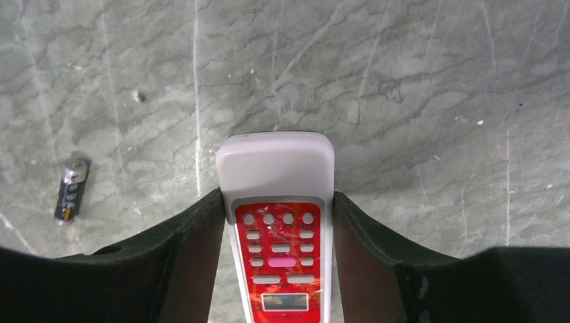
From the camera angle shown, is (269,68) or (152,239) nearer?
(152,239)

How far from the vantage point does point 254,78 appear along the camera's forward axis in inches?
5.14

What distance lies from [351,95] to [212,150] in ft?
0.24

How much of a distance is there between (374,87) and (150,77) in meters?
0.10

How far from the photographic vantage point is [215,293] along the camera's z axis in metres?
0.20

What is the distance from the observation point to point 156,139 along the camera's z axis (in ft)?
0.48

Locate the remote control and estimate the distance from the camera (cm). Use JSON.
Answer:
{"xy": [275, 175], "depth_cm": 13.1}

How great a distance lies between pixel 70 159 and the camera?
0.15 metres

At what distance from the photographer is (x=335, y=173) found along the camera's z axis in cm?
15.1

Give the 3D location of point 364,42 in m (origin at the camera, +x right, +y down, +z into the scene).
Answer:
(0.031, -0.049, 0.122)

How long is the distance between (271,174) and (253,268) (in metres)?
0.06

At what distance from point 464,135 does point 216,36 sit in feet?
0.40

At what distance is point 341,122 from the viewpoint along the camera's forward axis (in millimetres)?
138

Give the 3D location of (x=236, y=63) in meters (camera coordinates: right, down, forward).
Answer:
(-0.024, -0.042, 0.128)

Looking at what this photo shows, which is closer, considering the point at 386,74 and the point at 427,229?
the point at 386,74

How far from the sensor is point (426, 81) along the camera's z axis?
0.13 m

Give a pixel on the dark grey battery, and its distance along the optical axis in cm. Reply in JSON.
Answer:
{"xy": [70, 190], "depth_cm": 15.2}

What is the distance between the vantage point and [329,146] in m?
0.13

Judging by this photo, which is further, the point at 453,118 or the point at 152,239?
the point at 453,118
